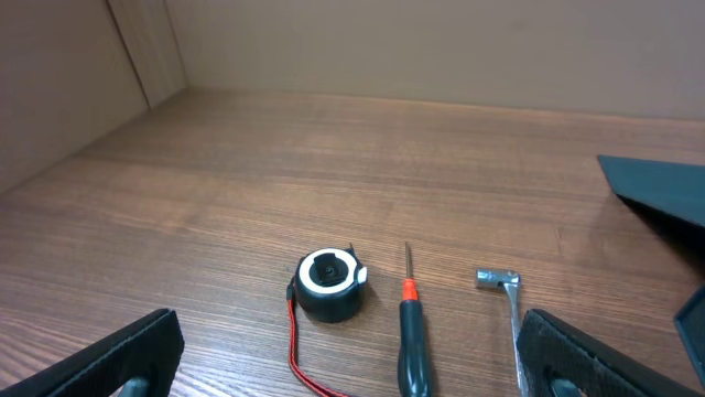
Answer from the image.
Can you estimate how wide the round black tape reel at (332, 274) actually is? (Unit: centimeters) Approximately 5 centimeters.
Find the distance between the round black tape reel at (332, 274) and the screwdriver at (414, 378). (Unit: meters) Approximately 0.09 meters.
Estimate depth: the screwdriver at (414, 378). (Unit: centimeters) Approximately 22 centimeters.
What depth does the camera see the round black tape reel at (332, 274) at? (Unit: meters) Approximately 0.27 meters.
